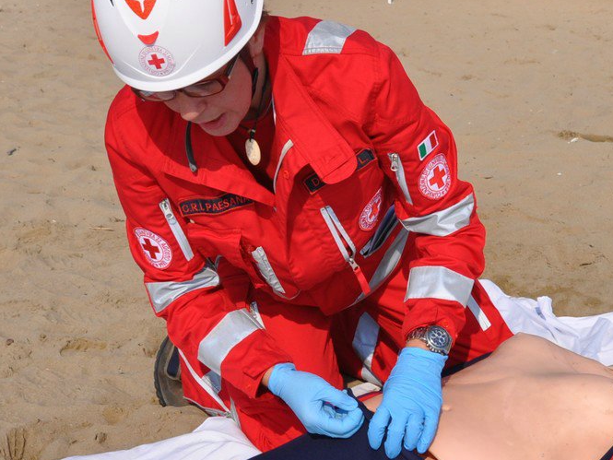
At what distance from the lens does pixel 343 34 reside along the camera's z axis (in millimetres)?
2588

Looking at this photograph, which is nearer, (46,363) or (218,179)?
(218,179)

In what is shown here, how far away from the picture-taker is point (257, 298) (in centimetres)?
295

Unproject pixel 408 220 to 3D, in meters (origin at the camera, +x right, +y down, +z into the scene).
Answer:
(0.27, -0.02, 2.72)

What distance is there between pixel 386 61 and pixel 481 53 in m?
5.81

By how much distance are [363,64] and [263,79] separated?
0.25m

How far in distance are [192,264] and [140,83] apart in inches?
23.1

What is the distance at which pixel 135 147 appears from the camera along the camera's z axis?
8.43ft

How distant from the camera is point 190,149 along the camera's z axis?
2.52 meters

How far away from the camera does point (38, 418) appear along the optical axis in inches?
130

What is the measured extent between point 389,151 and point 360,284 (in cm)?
42

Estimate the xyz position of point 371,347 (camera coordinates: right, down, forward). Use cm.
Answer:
(20, 36, 310)

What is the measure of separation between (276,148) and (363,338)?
840mm

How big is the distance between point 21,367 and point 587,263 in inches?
88.9

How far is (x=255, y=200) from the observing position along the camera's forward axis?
2517mm

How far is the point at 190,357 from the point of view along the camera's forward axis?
287 cm

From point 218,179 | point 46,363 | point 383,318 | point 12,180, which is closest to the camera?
point 218,179

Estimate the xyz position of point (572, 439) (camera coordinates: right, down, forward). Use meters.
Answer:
(0.62, 0.49, 2.34)

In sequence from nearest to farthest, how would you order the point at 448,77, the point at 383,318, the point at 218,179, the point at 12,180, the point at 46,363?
1. the point at 218,179
2. the point at 383,318
3. the point at 46,363
4. the point at 12,180
5. the point at 448,77

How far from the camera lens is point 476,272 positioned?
266 centimetres

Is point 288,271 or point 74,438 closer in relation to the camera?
point 288,271

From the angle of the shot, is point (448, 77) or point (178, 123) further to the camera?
point (448, 77)

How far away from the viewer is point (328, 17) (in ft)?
33.2
